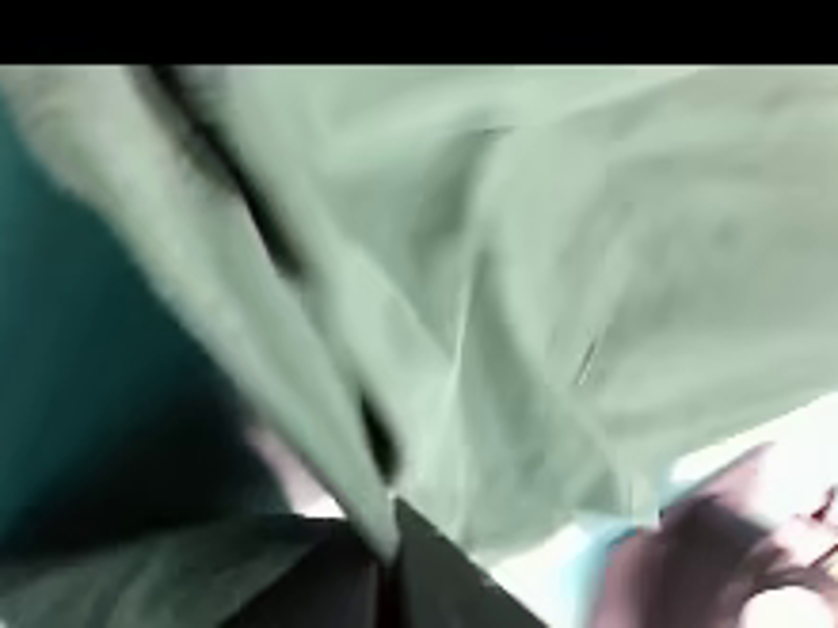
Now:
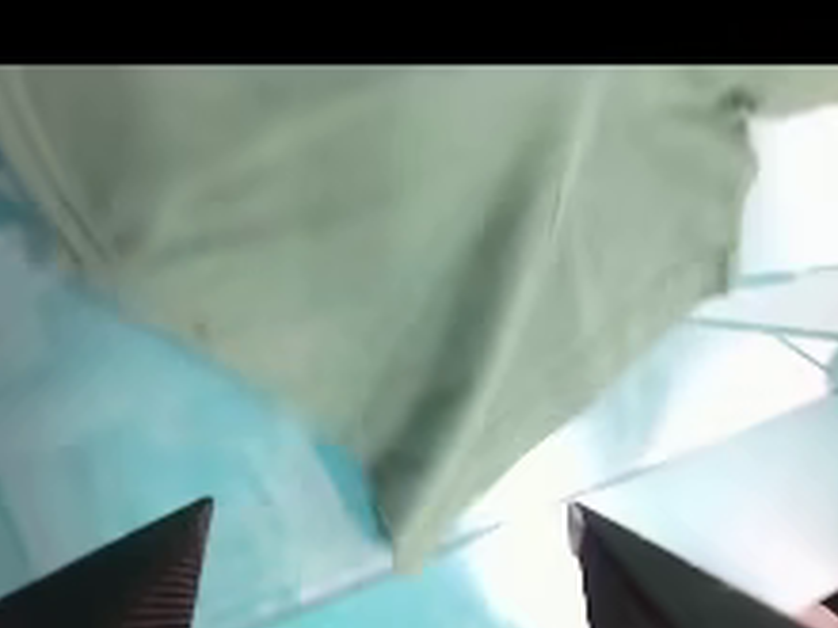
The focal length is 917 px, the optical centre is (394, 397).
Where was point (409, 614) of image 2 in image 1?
out of view
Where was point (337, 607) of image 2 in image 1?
out of view
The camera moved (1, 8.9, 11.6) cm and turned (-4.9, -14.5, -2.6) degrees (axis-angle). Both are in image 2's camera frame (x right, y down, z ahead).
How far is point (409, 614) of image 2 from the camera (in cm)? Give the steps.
In image 1: out of view, so can't triangulate
Depth by eye ≈ 36.4 cm
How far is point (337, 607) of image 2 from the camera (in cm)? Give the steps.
In image 1: out of view, so can't triangulate
Depth by eye ≈ 34.2 cm
